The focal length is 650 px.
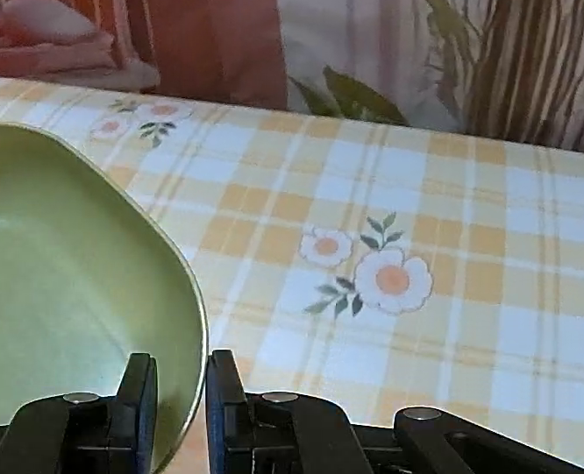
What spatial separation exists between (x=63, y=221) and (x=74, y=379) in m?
0.043

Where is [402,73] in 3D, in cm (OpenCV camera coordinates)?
(8.1, -11.6, 45.7)

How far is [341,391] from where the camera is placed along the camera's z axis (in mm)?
283

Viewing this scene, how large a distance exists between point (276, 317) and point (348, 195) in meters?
0.089

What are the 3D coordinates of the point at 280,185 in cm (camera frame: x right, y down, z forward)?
(-0.7, -2.9, 37.0)

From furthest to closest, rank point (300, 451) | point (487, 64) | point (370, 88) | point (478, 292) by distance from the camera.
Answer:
point (370, 88), point (487, 64), point (478, 292), point (300, 451)

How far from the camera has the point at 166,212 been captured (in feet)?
1.175

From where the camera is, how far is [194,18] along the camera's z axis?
18.78 inches

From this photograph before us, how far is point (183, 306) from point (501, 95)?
1.178ft

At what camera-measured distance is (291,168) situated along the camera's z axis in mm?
380

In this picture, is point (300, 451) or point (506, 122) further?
point (506, 122)

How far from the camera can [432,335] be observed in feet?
0.985

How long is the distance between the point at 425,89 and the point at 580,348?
0.236m

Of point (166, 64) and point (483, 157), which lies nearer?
point (483, 157)

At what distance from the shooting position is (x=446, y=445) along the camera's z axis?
0.285 feet

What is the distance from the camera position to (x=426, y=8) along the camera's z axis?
0.409 metres

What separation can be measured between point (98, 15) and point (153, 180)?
0.673ft

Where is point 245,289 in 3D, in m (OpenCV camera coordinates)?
(-0.023, 0.026, 0.322)

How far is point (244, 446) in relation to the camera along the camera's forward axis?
0.099 metres

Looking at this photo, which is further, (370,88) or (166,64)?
(166,64)

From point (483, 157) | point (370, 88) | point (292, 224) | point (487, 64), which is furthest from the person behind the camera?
point (370, 88)

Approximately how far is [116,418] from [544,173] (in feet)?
1.096

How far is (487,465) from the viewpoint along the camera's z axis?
0.084 meters
